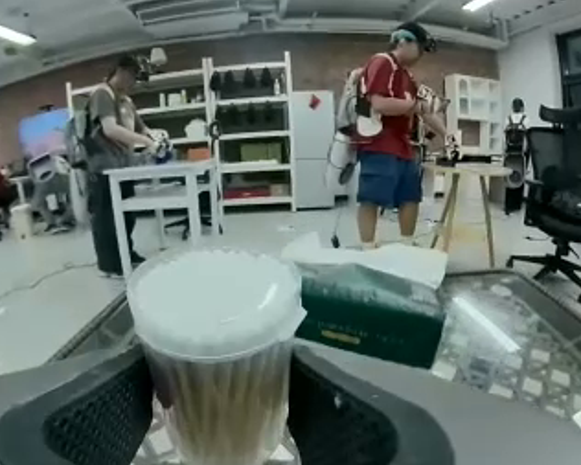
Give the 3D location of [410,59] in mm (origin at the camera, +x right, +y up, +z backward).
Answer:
(802, 1051, -1574)

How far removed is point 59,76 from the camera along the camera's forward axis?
305.9 centimetres

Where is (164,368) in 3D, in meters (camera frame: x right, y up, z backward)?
(-0.032, -0.037, -0.065)

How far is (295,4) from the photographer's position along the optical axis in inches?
125.10

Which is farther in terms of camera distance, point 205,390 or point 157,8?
point 157,8

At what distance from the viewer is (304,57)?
360.0cm

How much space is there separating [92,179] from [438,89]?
4.736 metres

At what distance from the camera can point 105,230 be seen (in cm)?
160.6

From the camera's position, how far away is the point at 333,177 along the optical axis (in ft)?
6.190

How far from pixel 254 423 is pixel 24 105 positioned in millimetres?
5742

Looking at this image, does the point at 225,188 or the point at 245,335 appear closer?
the point at 245,335

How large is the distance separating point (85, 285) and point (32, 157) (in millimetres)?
3455

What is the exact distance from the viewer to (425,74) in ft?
12.673

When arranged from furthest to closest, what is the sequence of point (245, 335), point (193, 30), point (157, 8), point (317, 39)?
point (317, 39) → point (193, 30) → point (157, 8) → point (245, 335)

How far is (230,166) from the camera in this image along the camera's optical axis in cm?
340.6

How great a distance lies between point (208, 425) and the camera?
72 mm

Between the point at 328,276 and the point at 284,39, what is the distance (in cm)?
425.2

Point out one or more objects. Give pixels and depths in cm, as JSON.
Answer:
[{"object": "cotton swab container", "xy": [216, 381], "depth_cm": 6.6}]
